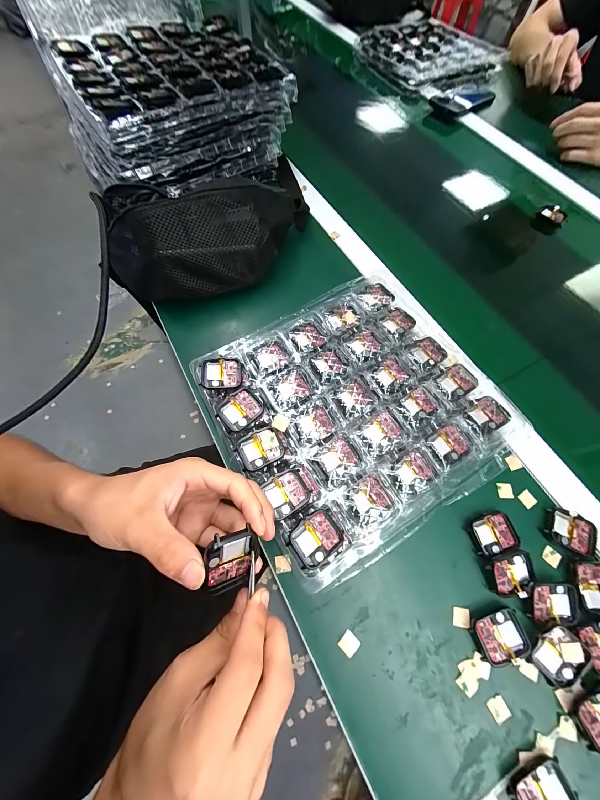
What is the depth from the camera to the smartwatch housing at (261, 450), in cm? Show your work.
Edges: (240, 459), (281, 439)
True span across the view ≈ 4.6 cm
Span in the image = √((281 − 240)² + (459 − 439)²) = 46 px
Focal length ≈ 270 px
Depth = focal length × true span ÷ span in the image = 270 × 4.6 ÷ 46 = 27.0 cm
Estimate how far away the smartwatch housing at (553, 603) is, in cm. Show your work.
Edges: (531, 605), (578, 605)
True span across the view ≈ 4.4 cm
Span in the image = 578 − 531 = 47 px
Depth = focal length × true span ÷ span in the image = 270 × 4.4 ÷ 47 = 25.3 cm
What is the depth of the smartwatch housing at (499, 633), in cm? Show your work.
Edges: (491, 613), (511, 661)
True span across the view ≈ 4.7 cm
Span in the image = √((511 − 491)² + (661 − 613)²) = 52 px
Depth = focal length × true span ÷ span in the image = 270 × 4.7 ÷ 52 = 24.4 cm
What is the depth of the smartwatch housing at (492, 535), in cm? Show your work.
Edges: (485, 514), (502, 554)
True span across the view ≈ 4.4 cm
Span in the image = √((502 − 485)² + (554 − 514)²) = 43 px
Depth = focal length × true span ÷ span in the image = 270 × 4.4 ÷ 43 = 27.6 cm
